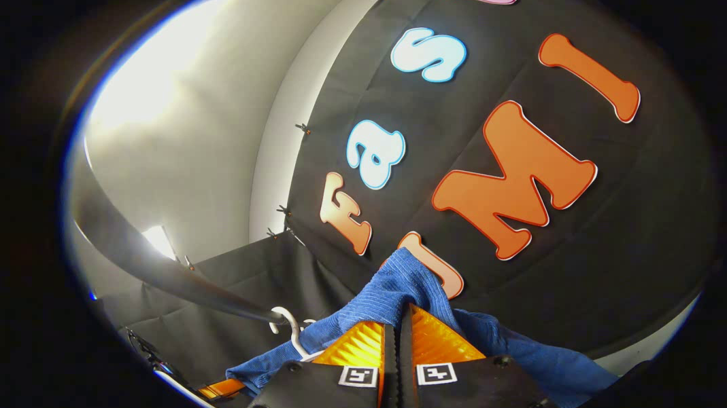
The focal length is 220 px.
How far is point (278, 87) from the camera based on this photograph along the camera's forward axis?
1.350m

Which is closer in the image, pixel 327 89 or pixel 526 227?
pixel 526 227

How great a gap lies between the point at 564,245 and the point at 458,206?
12.79 inches

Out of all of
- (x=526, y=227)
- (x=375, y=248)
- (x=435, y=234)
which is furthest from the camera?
(x=375, y=248)

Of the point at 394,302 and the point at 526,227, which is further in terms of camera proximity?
the point at 526,227

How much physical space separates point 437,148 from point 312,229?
0.662 metres

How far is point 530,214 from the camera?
41.8 centimetres

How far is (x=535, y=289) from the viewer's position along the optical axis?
447 millimetres

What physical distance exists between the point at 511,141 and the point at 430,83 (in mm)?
293

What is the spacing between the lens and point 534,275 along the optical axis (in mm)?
444

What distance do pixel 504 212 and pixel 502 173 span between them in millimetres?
114

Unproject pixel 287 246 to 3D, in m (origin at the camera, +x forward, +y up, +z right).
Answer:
(0.991, -0.224, -0.370)

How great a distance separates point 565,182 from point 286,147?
131.8cm

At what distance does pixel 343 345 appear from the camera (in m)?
0.085

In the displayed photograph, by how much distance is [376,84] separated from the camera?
0.644 metres

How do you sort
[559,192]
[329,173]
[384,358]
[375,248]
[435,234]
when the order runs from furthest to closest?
[329,173], [375,248], [435,234], [559,192], [384,358]

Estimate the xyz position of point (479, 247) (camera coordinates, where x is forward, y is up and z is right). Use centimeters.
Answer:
(53.5, -13.7, 31.8)

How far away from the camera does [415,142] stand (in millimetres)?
589

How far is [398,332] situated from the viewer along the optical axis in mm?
97

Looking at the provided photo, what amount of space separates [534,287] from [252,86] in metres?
1.926

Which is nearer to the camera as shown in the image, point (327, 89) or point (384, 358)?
point (384, 358)

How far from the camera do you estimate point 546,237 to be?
0.402 metres

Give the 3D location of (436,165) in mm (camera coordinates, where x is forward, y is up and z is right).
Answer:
(559, 118, 196)
